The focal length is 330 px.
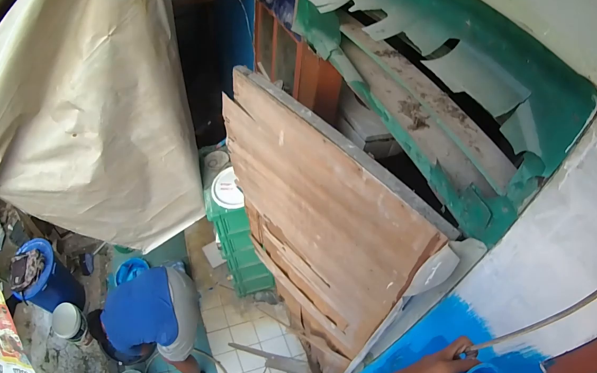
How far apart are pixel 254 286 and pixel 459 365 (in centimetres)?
232.9

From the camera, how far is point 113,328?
158.7 cm

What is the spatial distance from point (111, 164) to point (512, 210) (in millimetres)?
1508

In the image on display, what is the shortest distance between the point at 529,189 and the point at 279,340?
2.325 m

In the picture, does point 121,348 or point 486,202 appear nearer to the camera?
point 486,202

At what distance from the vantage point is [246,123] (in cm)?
97.8

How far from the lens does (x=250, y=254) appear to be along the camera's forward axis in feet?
7.174

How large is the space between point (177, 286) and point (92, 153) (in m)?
0.819

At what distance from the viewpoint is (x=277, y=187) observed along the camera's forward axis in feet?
3.333

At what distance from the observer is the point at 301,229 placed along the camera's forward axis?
1044 millimetres

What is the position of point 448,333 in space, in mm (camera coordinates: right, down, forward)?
(364, 358, 675)

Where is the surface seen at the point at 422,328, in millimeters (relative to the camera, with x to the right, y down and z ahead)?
(344, 397, 801)

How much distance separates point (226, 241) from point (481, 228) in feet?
5.612

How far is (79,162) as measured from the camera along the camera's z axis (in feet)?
4.088

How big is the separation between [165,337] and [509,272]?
1654mm

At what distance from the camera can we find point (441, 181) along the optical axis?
2.022ft

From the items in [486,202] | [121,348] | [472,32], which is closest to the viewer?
[472,32]

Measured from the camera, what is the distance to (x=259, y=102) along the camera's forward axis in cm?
90.0

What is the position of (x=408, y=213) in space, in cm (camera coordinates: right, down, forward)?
(21.5, 5.2, 61.2)

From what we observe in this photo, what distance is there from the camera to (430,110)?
0.605 meters

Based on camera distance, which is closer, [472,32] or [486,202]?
[472,32]

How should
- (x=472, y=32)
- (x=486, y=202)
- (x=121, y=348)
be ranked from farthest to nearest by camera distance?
(x=121, y=348)
(x=486, y=202)
(x=472, y=32)
